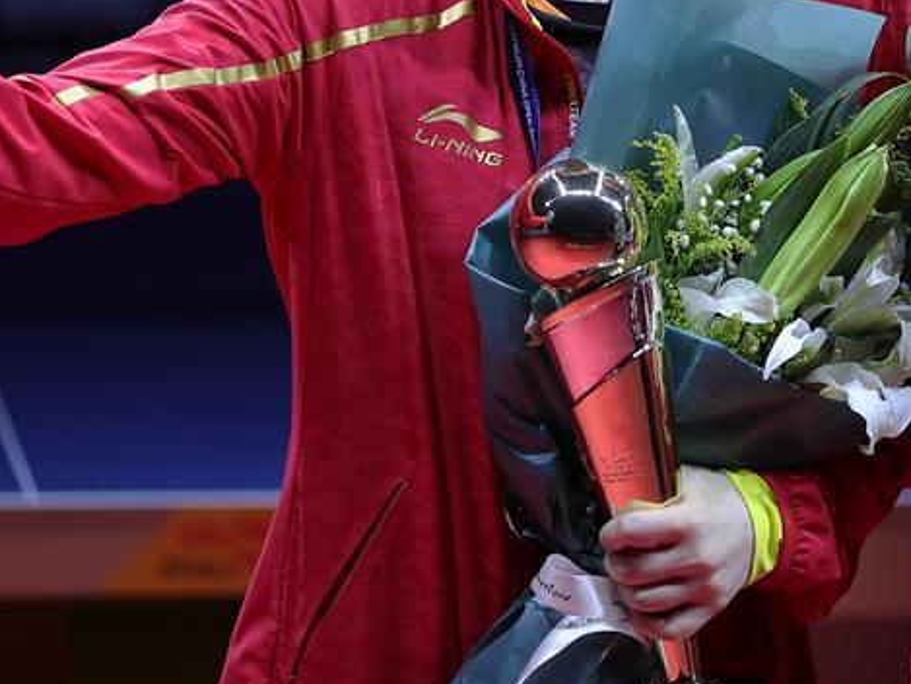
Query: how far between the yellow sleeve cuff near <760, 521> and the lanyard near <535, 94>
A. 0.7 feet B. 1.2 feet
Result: B. 1.2 feet
